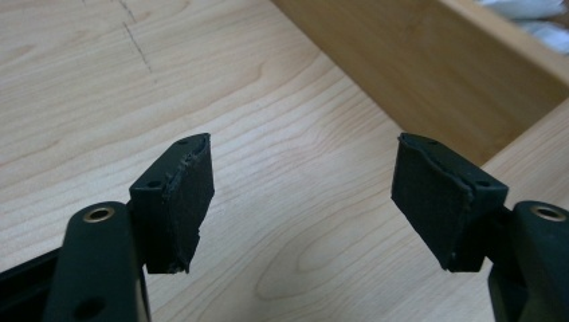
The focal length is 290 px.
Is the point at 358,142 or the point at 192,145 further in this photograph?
the point at 358,142

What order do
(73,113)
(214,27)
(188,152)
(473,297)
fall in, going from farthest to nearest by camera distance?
(214,27), (73,113), (473,297), (188,152)

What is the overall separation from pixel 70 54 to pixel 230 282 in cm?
19.3

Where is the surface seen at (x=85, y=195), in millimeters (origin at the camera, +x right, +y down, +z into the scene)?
(-103, 17, 149)

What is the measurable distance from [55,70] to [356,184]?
0.21 metres

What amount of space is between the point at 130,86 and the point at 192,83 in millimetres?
39

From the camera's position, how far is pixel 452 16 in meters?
0.12

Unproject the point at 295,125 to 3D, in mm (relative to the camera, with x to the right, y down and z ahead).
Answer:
(7, -22, 179)

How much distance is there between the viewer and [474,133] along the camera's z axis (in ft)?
0.46

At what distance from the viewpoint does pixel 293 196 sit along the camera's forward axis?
15.5cm

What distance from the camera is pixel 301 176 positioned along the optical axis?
0.528ft

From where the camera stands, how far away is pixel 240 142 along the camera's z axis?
0.559 ft

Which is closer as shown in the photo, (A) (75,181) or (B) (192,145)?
(B) (192,145)

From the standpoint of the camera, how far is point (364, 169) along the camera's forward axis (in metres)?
0.17

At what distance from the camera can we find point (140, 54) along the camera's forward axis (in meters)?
0.20

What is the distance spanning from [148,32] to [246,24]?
0.242ft

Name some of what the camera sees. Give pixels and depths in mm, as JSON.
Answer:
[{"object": "box wall", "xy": [418, 74], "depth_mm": 152}]

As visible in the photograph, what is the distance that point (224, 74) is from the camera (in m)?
0.20
